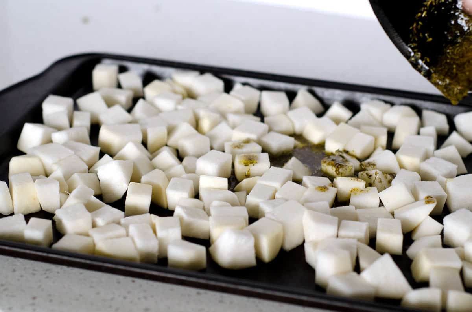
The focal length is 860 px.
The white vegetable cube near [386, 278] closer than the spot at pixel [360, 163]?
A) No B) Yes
B) Yes
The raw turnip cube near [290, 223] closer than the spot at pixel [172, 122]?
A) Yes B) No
A) Yes
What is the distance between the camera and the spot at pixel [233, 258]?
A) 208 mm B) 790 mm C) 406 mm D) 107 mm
C) 406 mm
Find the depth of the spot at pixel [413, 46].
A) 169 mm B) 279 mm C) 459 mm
C) 459 mm
